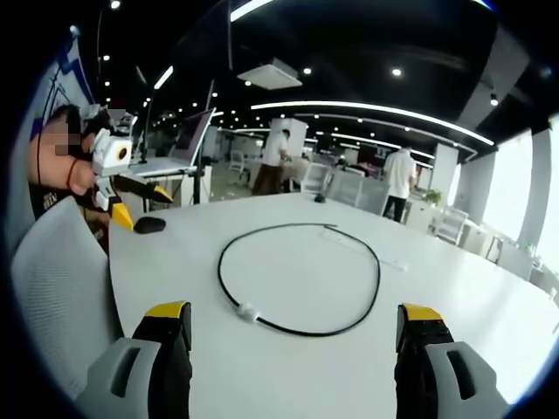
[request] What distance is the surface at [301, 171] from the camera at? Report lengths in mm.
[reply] roughly 3229 millimeters
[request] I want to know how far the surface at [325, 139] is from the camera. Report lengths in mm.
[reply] roughly 4804 millimeters
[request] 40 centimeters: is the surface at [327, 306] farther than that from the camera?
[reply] no
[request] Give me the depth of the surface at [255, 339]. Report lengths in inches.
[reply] roughly 8.3 inches
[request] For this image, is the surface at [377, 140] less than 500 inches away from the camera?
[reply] yes
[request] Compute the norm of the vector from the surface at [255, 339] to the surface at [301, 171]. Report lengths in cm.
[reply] roughly 318.6 centimeters
